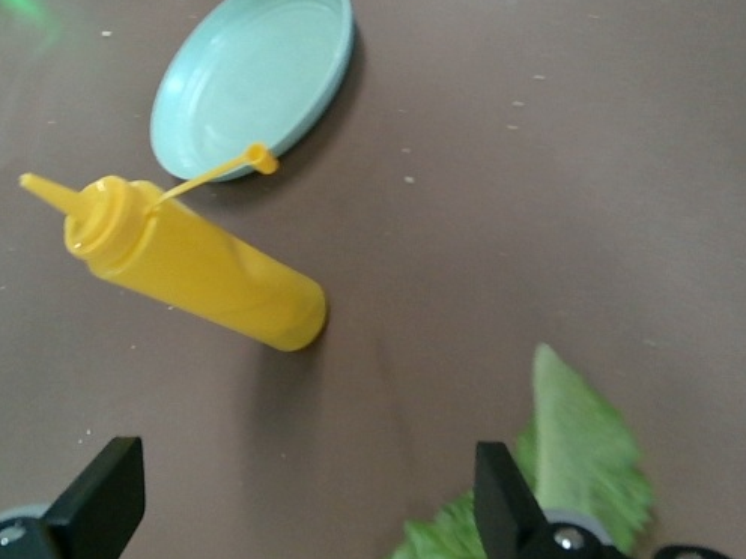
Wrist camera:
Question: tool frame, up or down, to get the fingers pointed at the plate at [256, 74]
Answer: up

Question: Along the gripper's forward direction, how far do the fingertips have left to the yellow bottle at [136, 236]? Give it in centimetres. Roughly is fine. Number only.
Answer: 9

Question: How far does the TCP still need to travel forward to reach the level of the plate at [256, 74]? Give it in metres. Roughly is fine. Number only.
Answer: 0.34

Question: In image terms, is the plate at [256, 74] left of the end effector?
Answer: Yes

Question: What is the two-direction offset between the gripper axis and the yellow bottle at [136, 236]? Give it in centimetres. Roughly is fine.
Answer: 8 to the left and 5 up

